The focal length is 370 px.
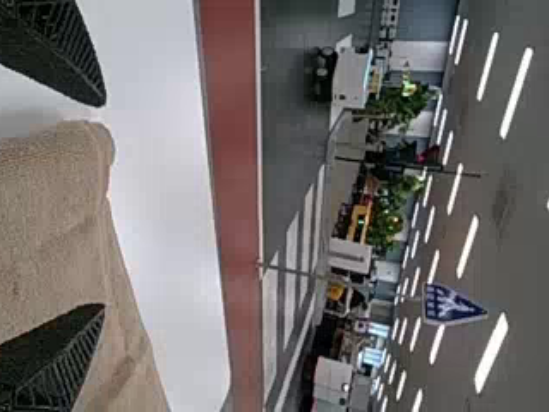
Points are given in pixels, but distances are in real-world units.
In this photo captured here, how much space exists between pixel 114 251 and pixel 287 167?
159.92 inches

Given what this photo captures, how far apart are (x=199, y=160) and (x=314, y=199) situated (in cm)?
570.6

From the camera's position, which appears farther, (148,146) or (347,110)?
(347,110)

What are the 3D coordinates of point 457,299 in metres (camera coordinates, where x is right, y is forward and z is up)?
(1.508, 3.142, -0.775)

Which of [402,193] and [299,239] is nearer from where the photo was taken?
[299,239]

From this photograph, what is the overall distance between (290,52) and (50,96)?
12.641 ft

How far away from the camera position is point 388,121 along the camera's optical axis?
8632 mm

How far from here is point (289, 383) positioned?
248.11 inches

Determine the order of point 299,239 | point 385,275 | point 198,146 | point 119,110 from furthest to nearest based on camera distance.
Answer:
point 385,275 > point 299,239 > point 198,146 > point 119,110

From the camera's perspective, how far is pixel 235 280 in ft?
10.940

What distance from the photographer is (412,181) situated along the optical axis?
12430mm

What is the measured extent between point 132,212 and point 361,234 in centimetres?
875.5

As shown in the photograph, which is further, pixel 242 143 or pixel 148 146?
pixel 242 143

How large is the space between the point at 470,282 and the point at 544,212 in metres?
2.392

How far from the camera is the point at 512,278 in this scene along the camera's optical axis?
453.6 cm

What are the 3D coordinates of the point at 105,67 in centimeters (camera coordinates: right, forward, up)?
(-15.0, 32.0, 12.3)

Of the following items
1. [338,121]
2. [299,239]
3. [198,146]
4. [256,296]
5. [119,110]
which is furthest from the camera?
[338,121]

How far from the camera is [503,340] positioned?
444.0cm

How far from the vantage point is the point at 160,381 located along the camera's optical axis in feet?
1.573

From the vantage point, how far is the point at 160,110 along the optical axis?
1.335ft

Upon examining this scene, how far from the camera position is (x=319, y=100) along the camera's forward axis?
5.187 meters

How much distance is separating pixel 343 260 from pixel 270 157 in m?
4.496

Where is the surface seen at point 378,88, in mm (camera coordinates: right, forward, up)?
(2235, 8130, 2547)
